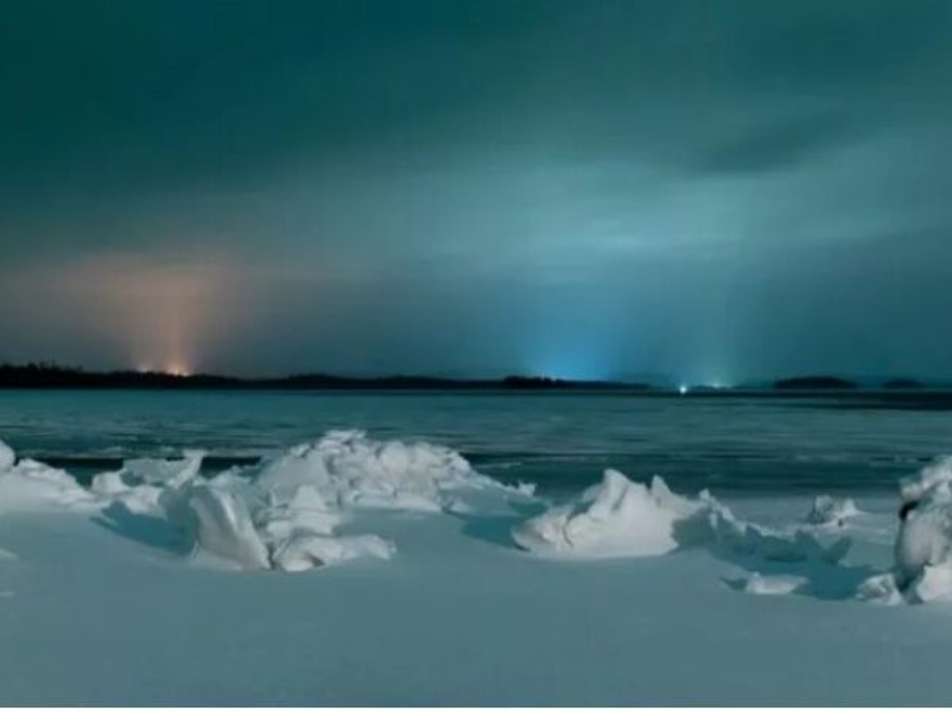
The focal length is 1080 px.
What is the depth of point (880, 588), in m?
5.078
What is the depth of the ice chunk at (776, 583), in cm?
539.8
